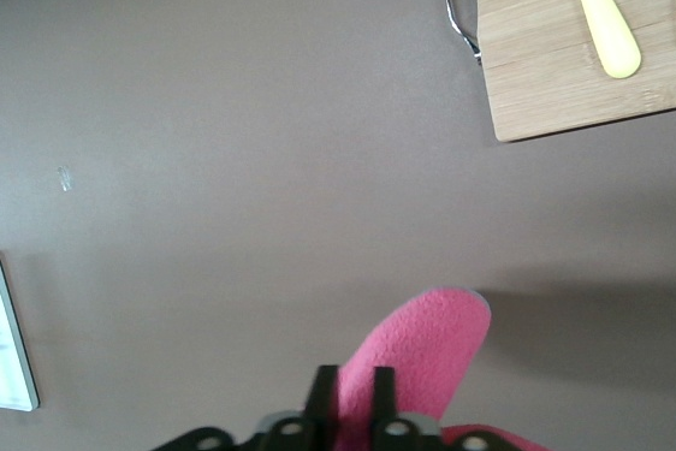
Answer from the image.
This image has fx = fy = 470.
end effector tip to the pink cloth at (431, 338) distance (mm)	36
